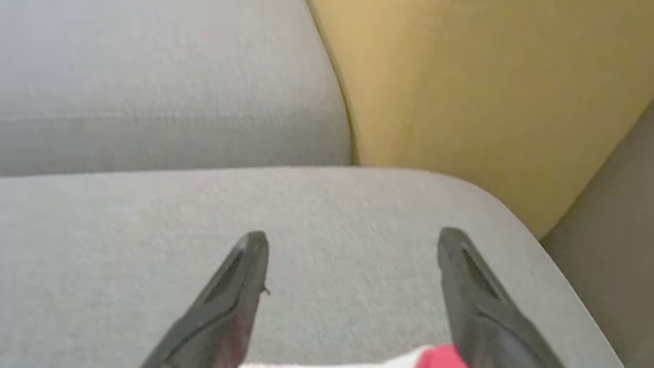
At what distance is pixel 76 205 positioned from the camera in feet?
0.913

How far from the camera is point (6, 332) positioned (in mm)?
202

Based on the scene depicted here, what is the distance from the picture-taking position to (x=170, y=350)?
0.073m

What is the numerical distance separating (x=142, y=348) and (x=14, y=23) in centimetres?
40.8

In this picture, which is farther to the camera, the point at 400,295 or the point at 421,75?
the point at 421,75

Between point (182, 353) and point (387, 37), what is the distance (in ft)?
1.305

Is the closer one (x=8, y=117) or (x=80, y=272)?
(x=80, y=272)

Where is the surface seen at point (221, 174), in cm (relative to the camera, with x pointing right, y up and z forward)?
(-8.1, 0.7, 33.4)

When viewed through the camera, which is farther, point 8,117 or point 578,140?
point 578,140

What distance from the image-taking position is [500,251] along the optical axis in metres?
0.306

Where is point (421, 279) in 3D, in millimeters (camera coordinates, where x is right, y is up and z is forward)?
(60, -61, 267)

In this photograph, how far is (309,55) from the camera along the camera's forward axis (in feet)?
1.696

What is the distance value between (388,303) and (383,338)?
24mm

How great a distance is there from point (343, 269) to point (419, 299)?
0.049 metres

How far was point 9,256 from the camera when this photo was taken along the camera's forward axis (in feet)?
0.777

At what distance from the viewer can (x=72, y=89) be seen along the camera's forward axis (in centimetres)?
40.4

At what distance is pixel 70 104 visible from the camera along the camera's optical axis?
0.397m
